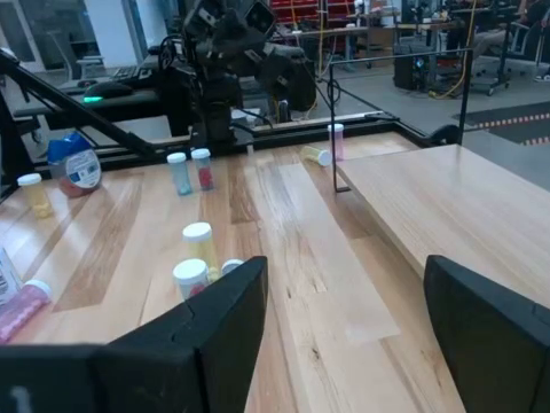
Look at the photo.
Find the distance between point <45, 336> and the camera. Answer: Approx. 34.9 centimetres
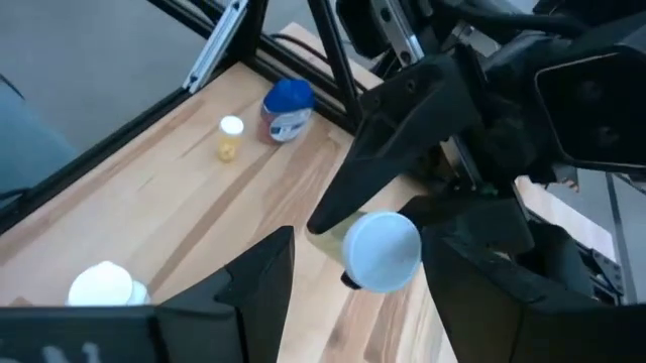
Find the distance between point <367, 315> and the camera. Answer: Approx. 38.8 centimetres
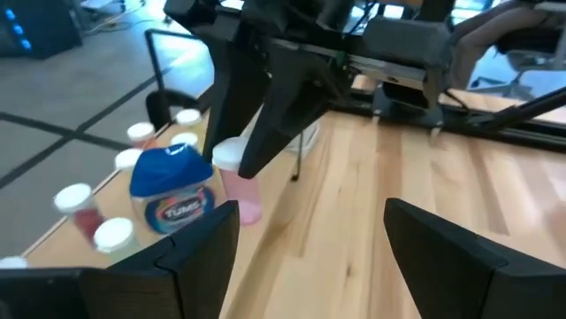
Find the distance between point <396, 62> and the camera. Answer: Approx. 12.2 centimetres
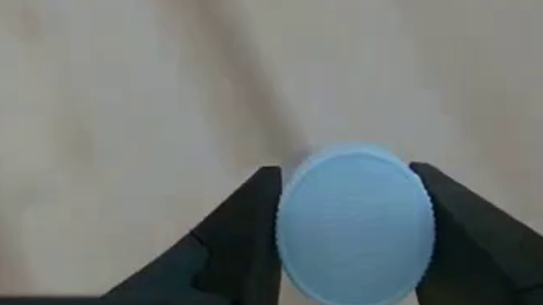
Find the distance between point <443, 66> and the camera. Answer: Approx. 18.5 centimetres
